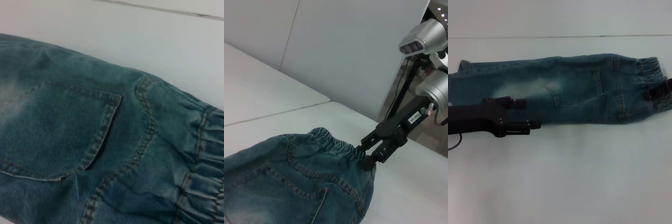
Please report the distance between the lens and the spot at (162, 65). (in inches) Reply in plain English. The z-distance from the camera to the spot at (162, 65) is 12.2 in.
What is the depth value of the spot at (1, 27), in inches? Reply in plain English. From the lens, the spot at (1, 27) is about 17.3 in away.
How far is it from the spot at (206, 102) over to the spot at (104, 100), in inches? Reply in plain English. Going straight from the spot at (206, 102) to the spot at (104, 100) covers 4.0 in.
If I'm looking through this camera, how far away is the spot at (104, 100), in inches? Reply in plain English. Looking through the camera, the spot at (104, 100) is about 11.4 in away.
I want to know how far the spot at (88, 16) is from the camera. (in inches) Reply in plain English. The camera sees the spot at (88, 16) at a depth of 15.3 in.
